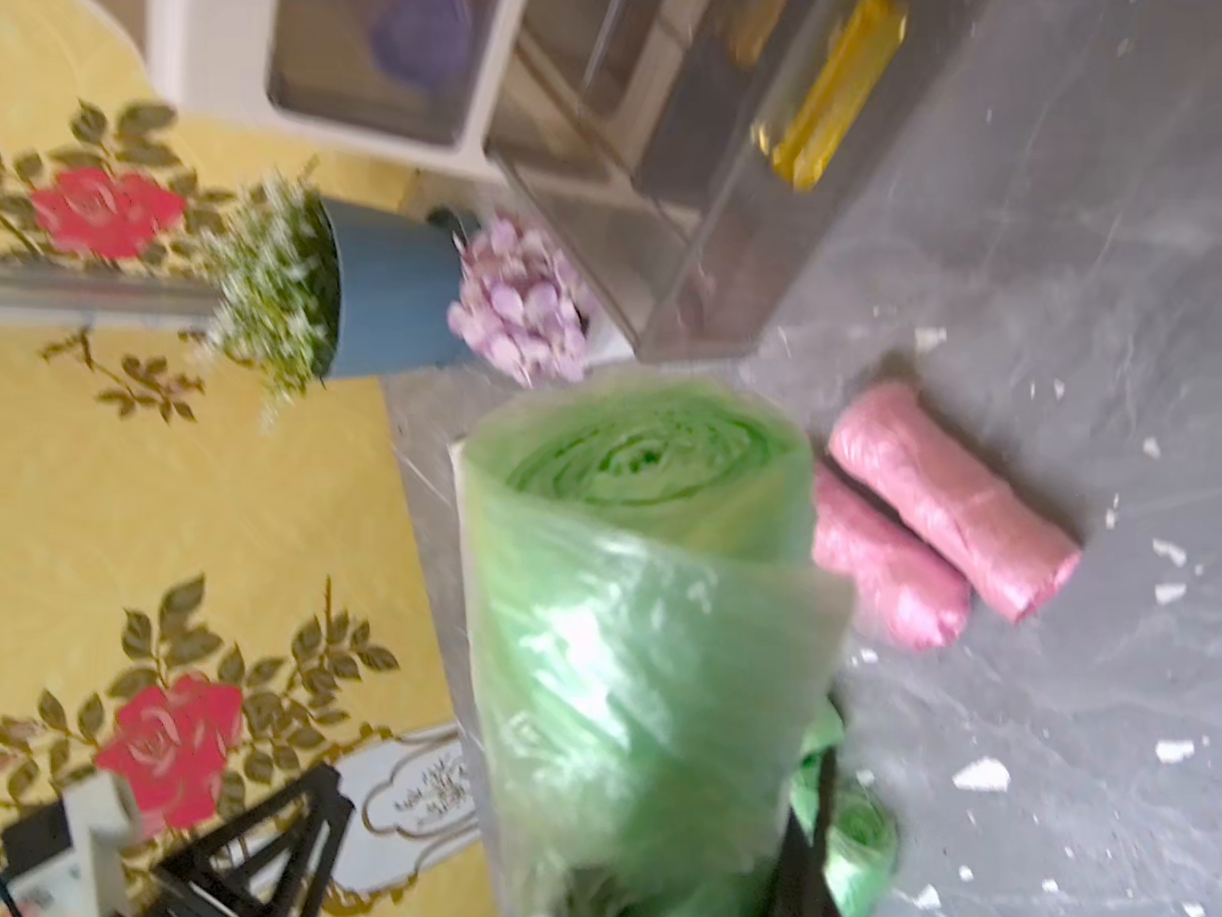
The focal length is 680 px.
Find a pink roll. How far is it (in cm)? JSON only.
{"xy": [954, 503], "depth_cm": 26.5}
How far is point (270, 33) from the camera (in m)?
0.193
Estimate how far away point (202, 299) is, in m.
0.744
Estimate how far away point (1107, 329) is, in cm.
25.1
